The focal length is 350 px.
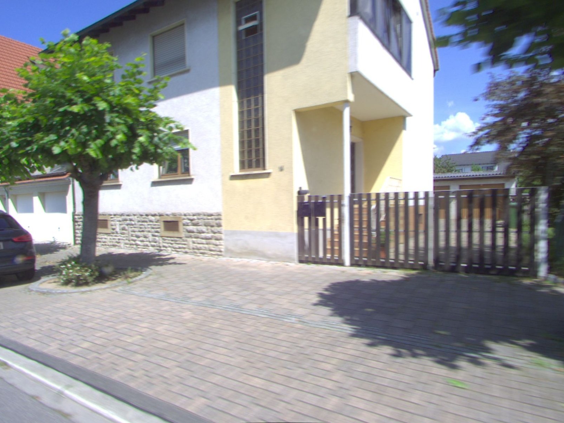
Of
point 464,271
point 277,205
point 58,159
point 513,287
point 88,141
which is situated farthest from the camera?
point 277,205

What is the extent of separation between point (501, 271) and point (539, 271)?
56 centimetres

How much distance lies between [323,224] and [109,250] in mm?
7489

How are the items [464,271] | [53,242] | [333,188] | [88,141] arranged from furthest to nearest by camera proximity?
[53,242] → [333,188] → [464,271] → [88,141]

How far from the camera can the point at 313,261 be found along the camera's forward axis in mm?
8197

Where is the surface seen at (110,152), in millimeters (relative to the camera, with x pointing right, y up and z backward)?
(-3295, 1090, -6672)

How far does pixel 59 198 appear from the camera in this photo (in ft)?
49.6

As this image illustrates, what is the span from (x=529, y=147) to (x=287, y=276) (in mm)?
5048

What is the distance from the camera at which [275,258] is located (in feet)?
28.6

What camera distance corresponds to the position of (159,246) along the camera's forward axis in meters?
11.1

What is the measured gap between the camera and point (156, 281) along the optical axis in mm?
7164

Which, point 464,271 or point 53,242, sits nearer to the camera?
point 464,271

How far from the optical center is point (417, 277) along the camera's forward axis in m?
6.52

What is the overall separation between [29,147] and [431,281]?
7854mm

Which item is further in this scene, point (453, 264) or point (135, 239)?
point (135, 239)

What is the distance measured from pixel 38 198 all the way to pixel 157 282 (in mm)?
12130

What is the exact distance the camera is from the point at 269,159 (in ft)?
28.5

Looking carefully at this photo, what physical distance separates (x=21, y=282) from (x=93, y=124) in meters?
4.03

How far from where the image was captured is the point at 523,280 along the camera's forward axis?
604 centimetres

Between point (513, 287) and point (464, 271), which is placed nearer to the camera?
point (513, 287)

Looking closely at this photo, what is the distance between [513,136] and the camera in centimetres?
594

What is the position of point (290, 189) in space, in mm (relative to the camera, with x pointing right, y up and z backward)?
(201, 512, -8416)

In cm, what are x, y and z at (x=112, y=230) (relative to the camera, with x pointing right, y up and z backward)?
(-613, -67, -1250)
